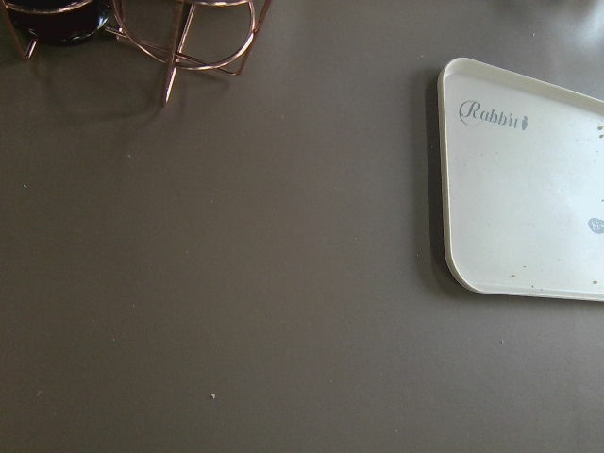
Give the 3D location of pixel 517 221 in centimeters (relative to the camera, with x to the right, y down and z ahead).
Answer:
(20.1, -0.7, 41.1)

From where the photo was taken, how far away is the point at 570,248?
1.410ft

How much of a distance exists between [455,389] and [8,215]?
0.341 metres

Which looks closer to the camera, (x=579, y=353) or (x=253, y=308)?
(x=253, y=308)

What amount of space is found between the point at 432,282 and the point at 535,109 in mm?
230

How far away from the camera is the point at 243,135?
32.8 centimetres

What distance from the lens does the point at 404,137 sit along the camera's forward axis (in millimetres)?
383

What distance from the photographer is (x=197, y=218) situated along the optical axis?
30.3 cm

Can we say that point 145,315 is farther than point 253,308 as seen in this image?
No

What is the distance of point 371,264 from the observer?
346mm

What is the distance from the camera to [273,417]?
295 millimetres

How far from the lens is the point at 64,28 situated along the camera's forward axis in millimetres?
268

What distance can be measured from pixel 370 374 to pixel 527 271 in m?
0.186

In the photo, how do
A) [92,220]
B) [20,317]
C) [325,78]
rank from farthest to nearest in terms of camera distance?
[325,78], [92,220], [20,317]

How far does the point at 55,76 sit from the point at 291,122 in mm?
164

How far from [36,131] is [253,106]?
14.7 centimetres

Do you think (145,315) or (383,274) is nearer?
(145,315)

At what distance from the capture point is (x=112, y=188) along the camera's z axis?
286 millimetres

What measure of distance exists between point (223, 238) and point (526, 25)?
0.411 m

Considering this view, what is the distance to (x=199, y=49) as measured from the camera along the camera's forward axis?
328 mm

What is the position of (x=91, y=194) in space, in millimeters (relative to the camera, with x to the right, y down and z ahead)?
(-135, -22, 281)

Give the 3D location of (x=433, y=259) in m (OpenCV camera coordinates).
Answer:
(0.110, 0.025, 0.369)

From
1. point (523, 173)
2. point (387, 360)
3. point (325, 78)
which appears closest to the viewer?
point (387, 360)
